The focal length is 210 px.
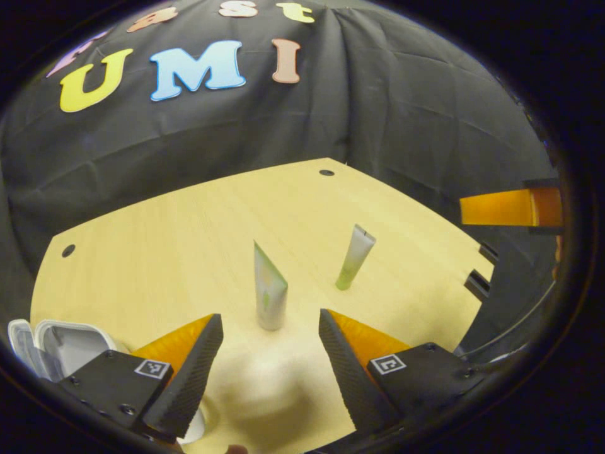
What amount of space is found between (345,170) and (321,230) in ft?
1.573

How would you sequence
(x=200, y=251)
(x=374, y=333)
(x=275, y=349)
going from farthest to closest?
(x=200, y=251), (x=275, y=349), (x=374, y=333)

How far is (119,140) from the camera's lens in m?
0.486

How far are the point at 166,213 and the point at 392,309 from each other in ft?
2.010

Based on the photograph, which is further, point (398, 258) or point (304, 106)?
point (304, 106)

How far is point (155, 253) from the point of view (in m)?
0.352

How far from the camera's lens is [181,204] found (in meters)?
0.522

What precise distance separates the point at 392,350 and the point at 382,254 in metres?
0.354

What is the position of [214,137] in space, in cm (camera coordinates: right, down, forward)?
(-36.3, -45.0, 73.5)

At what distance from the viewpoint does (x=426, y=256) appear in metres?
0.418

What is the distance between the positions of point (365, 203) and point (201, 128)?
728mm

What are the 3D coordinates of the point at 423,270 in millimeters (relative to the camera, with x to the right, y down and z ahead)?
(272, 103, 380)

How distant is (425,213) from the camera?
23.06 inches

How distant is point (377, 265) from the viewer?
386mm

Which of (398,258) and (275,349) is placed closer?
(275,349)

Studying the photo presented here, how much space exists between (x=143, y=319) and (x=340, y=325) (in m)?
0.324

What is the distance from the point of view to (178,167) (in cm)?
69.9

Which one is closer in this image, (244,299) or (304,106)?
(244,299)

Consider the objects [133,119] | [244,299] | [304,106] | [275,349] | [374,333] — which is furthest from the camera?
[304,106]

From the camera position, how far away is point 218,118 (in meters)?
0.705

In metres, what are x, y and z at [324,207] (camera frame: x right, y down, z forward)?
(0.063, -0.060, 0.552)

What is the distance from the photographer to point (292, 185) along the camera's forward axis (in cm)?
65.6

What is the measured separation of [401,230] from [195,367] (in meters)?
0.537
